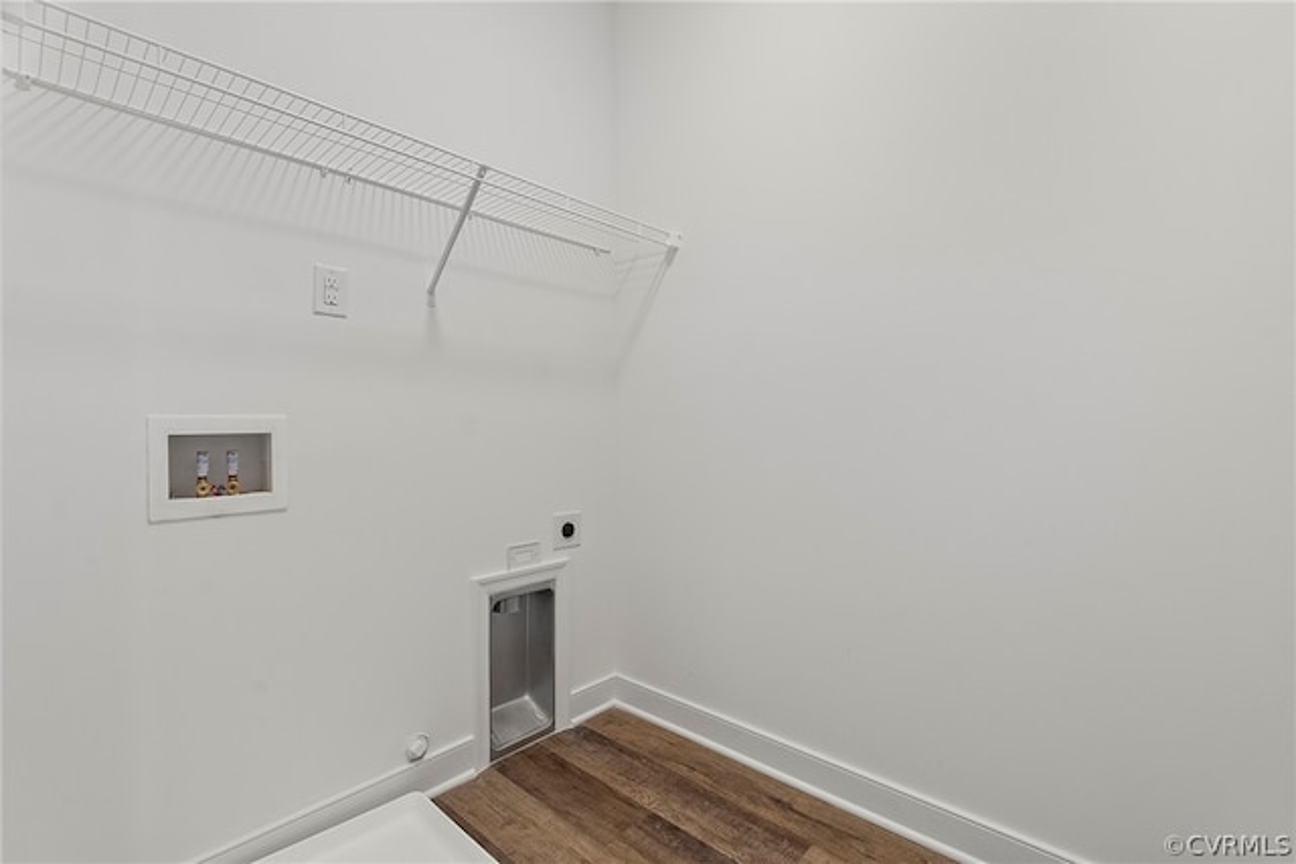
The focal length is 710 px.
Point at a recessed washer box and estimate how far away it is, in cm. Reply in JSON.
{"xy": [217, 446], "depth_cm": 144.8}
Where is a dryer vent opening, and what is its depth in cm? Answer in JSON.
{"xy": [521, 668], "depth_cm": 206.6}
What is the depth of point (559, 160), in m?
2.03
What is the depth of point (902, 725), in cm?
163.0
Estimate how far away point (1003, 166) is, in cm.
147.7
